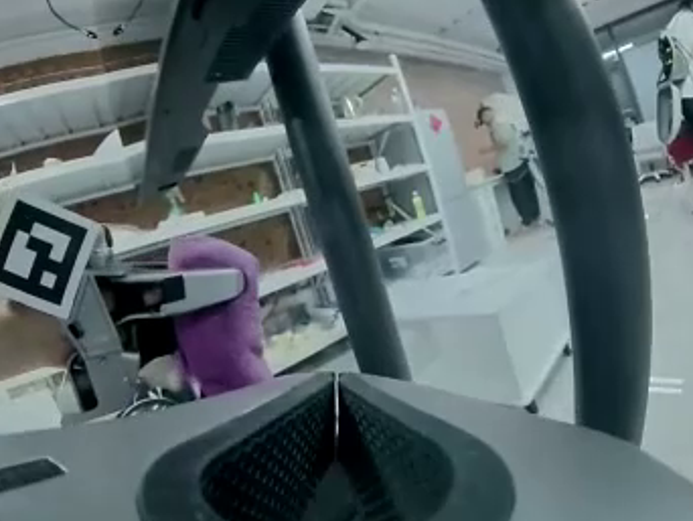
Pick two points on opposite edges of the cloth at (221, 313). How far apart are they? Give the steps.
Real span ≈ 7.1 cm
Edges: (175, 318), (258, 310)
Apparent span = √((258 - 175)² + (318 - 310)²) = 83 px
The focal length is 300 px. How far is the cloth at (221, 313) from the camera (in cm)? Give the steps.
Depth = focal length · real span / apparent span = 300 · 7.1 / 83 = 25.7 cm
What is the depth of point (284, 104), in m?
0.281
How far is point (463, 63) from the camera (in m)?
4.414
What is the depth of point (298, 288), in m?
2.415
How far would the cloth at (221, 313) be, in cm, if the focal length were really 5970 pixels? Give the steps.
Depth = focal length · real span / apparent span = 5970 · 7.1 / 83 = 510.7 cm
